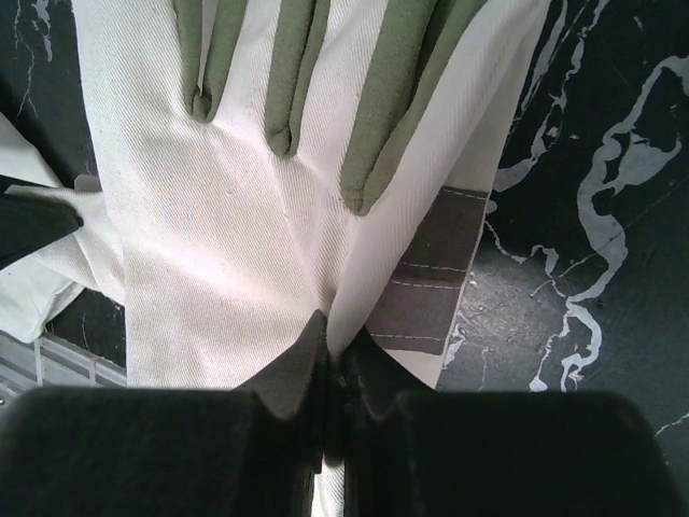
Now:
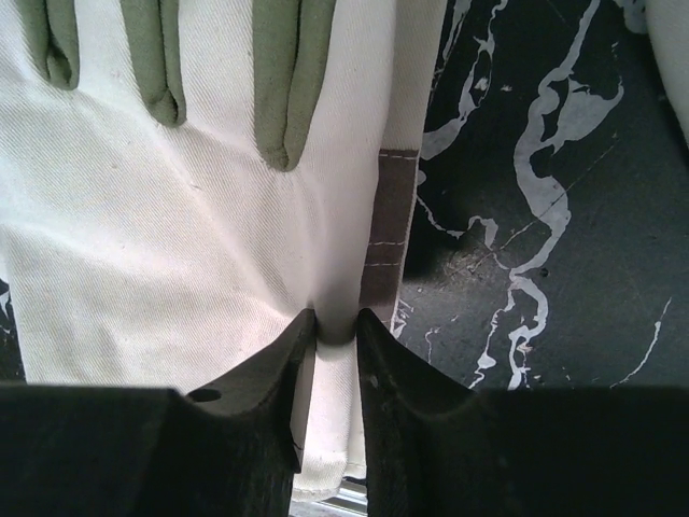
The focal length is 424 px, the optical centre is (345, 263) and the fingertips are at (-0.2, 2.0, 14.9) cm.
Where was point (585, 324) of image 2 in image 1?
[637, 359]
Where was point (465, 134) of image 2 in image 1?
[535, 172]
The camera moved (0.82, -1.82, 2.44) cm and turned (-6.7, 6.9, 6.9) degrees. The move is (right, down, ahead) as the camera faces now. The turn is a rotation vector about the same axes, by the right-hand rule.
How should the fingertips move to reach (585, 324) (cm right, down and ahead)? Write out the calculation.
In image 1: (637, 359)
Lens distortion: small
With the camera's turn undone = (637, 359) rotated by (6.7, -6.9, -6.9) degrees = (569, 274)
Disparity in y = 274 - 324 = -50 px
Pixels from centre = 274 - 263 = 11 px
Depth = (focal length * move down - pixels from centre * move ahead) / disparity = (424 * (-1.82) - 11 * 2.44) / (-50) = (-771.68 - 26.84) / (-50) = -798.52 / (-50) = 16.0 cm
Right of the camera ~ 9.2 cm
Down from the camera ~ 2.4 cm
Offset = (right, down, depth) - fingertips = (9.2, 2.4, 16.0) - (-0.2, 2.0, 14.9) = (9.4, 0.4, 1.1) cm
If I closed now, would that point be between the fingertips? no
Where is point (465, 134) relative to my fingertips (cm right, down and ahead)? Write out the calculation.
In image 1: (535, 172)
Lens distortion: small
With the camera's turn undone = (535, 172) rotated by (6.7, -6.9, -6.9) degrees = (467, 105)
Disparity in y = 105 - 134 = -29 px
Pixels from centre = 105 - 263 = -158 px
Depth = (focal length * move down - pixels from centre * move ahead) / disparity = (424 * (-1.82) - (-158) * 2.44) / (-29) = (-771.68 - (-385.52)) / (-29) = -386.16 / (-29) = 13.3 cm
Right of the camera = (x - centre x) * depth / focal length = (465 - 345) * 13.3 / 424 = 3.8 cm
Down from the camera = (y - centre y) * depth / focal length = (134 - 263) * 13.3 / 424 = -4.0 cm
Offset = (right, down, depth) - fingertips = (3.8, -4.0, 13.3) - (-0.2, 2.0, 14.9) = (4.0, -6.0, -1.6) cm
If I closed now, would that point be between the fingertips? no
